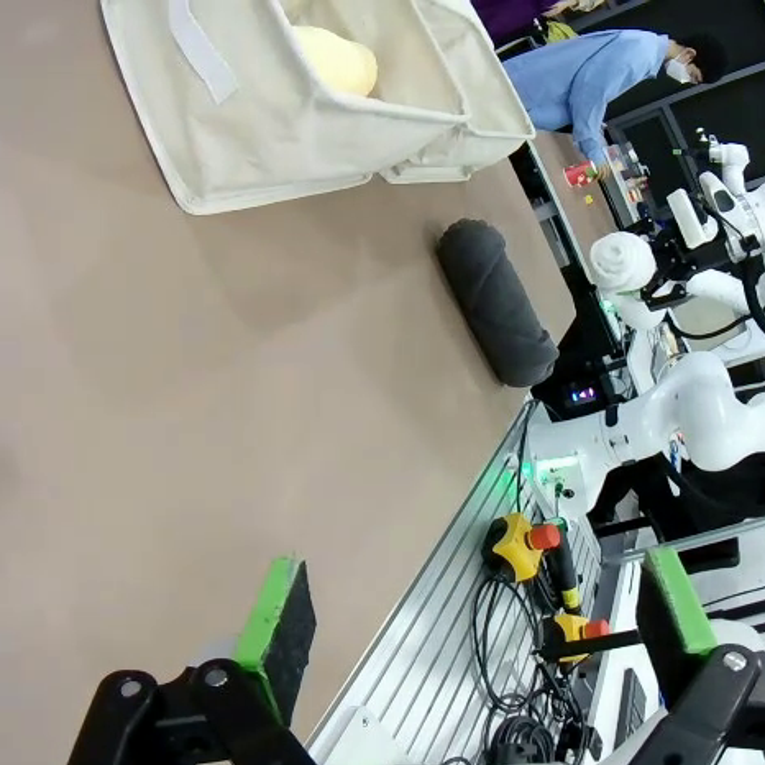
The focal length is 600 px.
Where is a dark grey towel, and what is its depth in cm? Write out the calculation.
Pixel: (521, 352)
Opposite edges: (456, 222), (535, 383)
Apparent size = √((535 − 456)² + (383 − 222)²) = 179 px
True size ≈ 21.2 cm
Distance from the camera = focal length × true size / apparent size = 600 × 21.2 / 179 = 71.1 cm
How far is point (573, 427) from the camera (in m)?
1.10
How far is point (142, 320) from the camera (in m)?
0.31
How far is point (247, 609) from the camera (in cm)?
31.9
